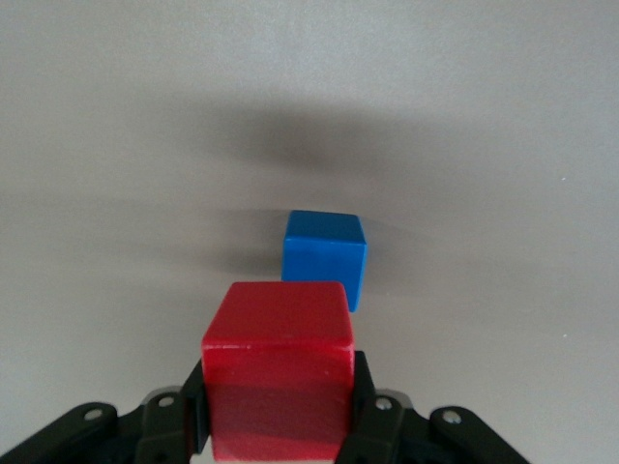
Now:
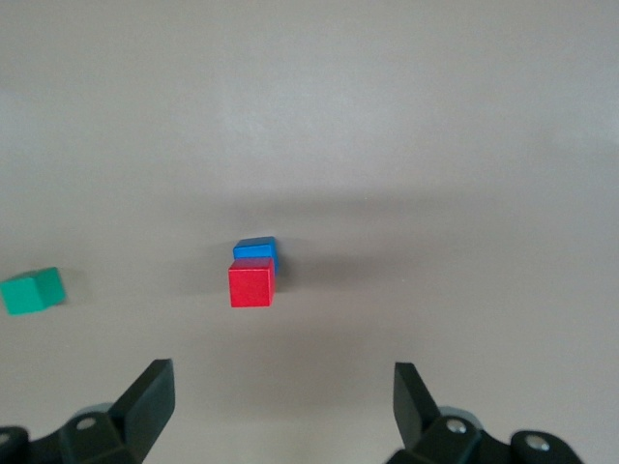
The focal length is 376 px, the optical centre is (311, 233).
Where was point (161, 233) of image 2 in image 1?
[130, 167]
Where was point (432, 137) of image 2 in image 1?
out of view
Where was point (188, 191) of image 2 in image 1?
[200, 90]
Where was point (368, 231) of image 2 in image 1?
[541, 245]
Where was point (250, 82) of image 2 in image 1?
out of view
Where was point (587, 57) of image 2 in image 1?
out of view
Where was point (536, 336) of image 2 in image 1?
out of view
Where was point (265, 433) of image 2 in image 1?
out of view
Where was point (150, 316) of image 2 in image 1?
[94, 314]
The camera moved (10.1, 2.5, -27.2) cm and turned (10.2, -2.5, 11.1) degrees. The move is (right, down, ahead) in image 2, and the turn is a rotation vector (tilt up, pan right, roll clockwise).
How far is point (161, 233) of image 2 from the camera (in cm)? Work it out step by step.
Same point in image 1: (130, 167)
Lens distortion: small
Without the rotation = (130, 167) rotated by (-10.2, 2.5, -11.1) degrees = (148, 268)
Disparity in y = 268 - 233 = 35 px
Pixels from centre = 268 - 233 = 35 px
Depth = (focal length * move down - pixels from centre * move ahead) / disparity = (376 * 2.5 - 35 * (-27.2)) / 35 = (940 - (-952)) / 35 = 1892 / 35 = 54.1 cm
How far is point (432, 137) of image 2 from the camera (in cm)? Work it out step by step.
Same point in image 1: out of view, so can't triangulate
Estimated depth ≈ 50.5 cm
